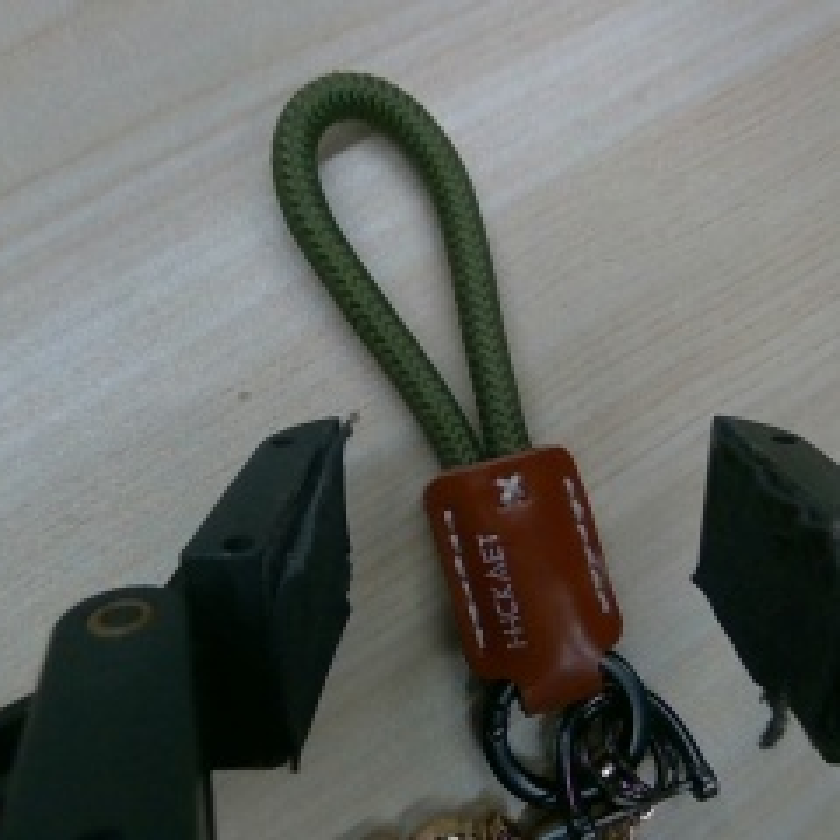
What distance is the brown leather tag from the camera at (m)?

It's about 0.115 m away.

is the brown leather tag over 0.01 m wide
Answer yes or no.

yes

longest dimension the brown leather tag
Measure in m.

Roughly 0.038 m at its longest.

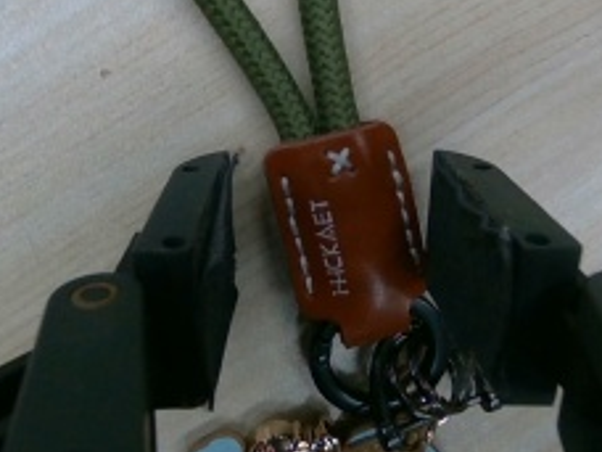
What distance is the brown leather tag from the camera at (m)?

It's about 0.100 m away.

